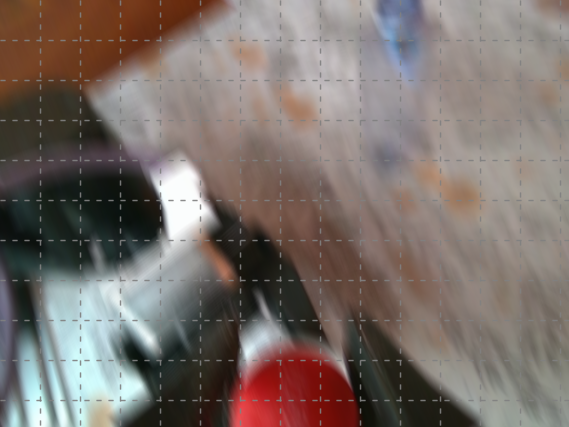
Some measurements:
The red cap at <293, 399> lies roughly 2.2 centimeters from the fingertips.
